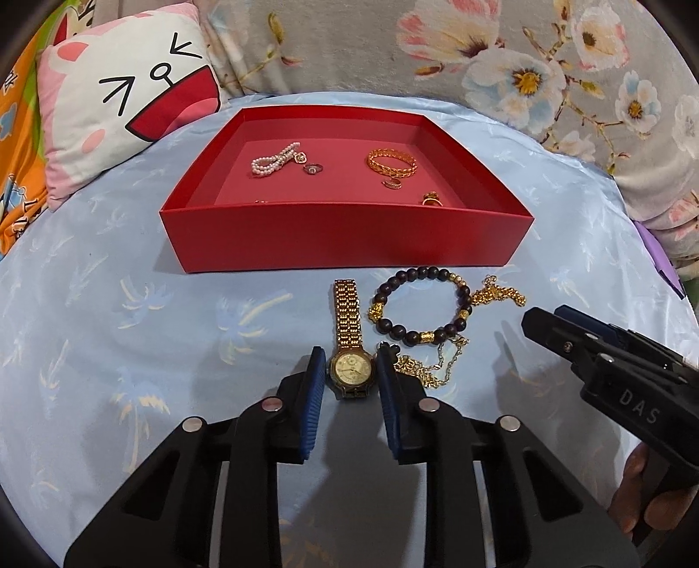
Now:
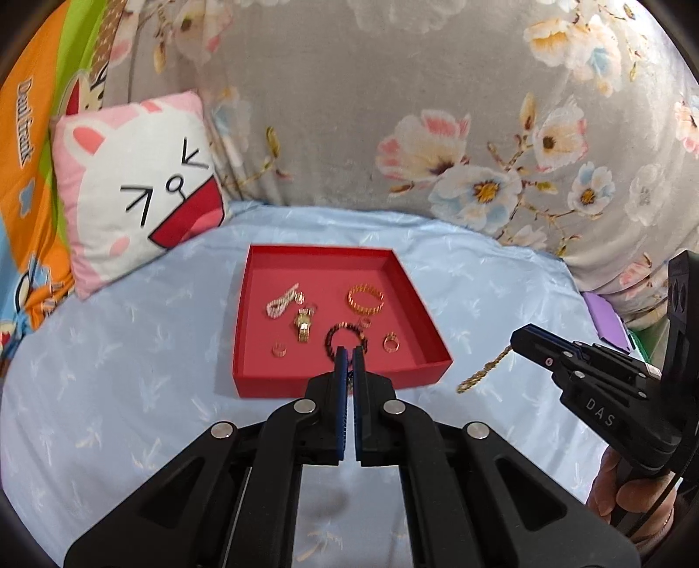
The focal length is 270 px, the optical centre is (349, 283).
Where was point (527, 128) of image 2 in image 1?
[564, 18]
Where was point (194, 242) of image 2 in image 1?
[181, 130]
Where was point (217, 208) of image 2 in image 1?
[211, 97]
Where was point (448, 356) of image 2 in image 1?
[526, 211]
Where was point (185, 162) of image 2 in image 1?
[173, 51]
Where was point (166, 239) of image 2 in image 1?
[148, 129]
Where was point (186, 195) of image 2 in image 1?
[173, 82]
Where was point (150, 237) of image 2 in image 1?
[128, 126]
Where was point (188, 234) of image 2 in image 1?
[174, 123]
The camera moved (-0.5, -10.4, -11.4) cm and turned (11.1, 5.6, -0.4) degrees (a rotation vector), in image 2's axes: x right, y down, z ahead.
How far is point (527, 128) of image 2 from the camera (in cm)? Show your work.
In image 1: (564, 18)
Lens distortion: too large to triangulate
Depth by eye ≈ 39.5 cm
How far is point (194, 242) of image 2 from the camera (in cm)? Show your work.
In image 1: (181, 130)
Lens distortion: too large to triangulate
Depth by eye ≈ 43.9 cm
